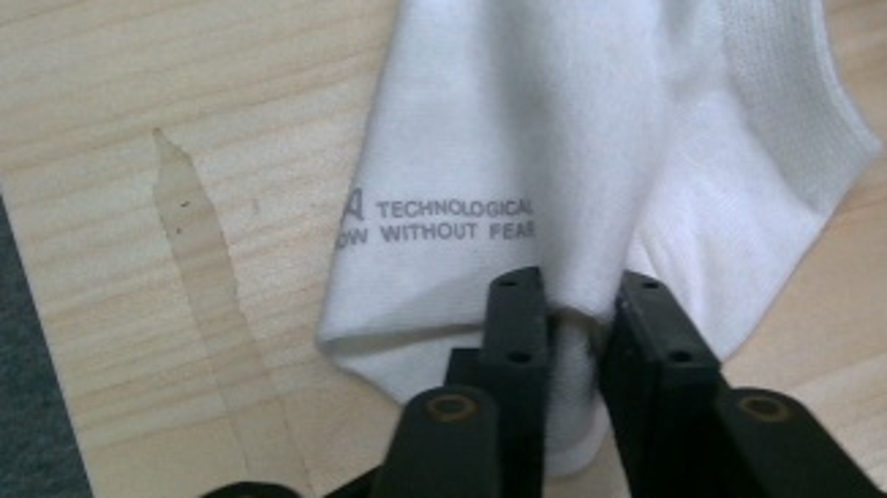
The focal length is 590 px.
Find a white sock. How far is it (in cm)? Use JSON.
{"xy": [610, 134], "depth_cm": 9.3}
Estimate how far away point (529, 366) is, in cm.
7.6
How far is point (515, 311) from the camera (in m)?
0.09
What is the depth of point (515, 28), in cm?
9.6
